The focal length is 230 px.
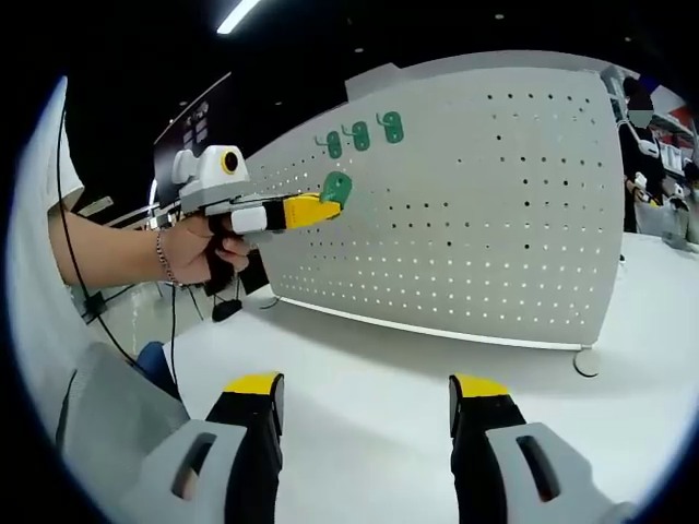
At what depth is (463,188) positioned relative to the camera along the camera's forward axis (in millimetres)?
246

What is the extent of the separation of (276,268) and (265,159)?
0.26m

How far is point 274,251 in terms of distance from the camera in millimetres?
522

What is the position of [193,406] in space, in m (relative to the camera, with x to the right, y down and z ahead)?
(-0.275, 0.225, 0.249)

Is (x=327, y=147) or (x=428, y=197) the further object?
(x=327, y=147)

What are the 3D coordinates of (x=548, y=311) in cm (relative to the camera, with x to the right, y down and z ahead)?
(25.0, 5.8, 23.2)

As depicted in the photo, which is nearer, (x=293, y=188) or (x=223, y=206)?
(x=223, y=206)

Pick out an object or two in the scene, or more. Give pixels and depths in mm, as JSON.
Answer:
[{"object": "white bench", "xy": [371, 361], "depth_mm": 326}, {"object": "pegboard", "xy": [492, 207], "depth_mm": 236}]

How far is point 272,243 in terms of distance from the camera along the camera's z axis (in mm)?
514

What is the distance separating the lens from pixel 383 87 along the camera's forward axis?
221.3cm

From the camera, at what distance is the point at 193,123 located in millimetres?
558

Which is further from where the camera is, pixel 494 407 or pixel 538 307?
pixel 538 307

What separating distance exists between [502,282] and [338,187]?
23.2cm

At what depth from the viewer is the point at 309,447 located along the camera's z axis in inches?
7.78

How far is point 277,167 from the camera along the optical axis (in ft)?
1.34

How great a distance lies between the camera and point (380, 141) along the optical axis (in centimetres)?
27.8

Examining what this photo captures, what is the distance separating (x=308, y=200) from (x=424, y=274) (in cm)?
20.4

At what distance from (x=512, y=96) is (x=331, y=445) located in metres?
0.44
